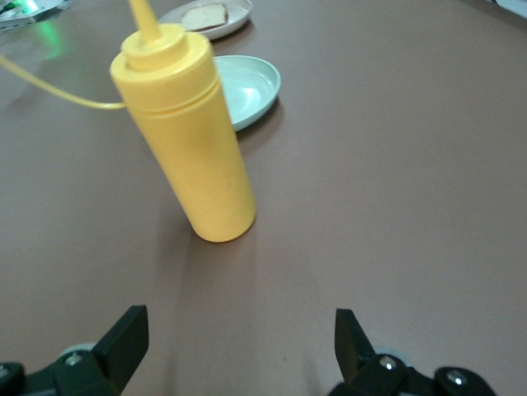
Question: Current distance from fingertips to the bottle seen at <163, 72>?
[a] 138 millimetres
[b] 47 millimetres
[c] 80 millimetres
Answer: [a] 138 millimetres

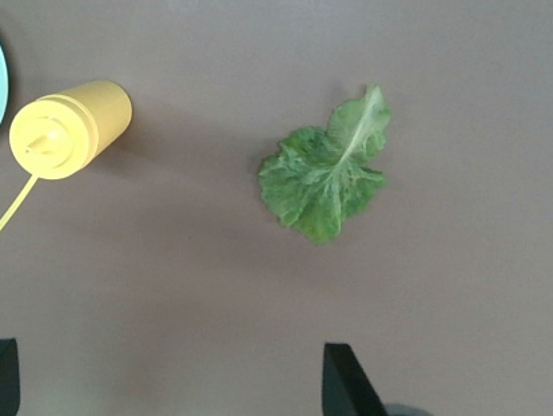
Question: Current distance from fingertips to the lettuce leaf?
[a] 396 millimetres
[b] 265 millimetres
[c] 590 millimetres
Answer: [a] 396 millimetres

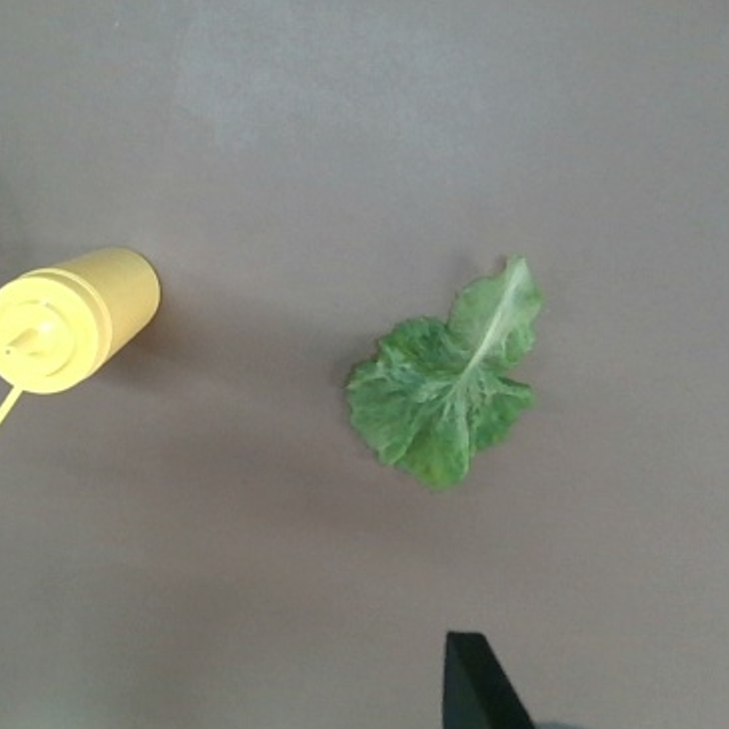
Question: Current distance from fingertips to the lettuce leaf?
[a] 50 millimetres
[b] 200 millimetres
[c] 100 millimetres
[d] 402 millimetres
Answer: [d] 402 millimetres

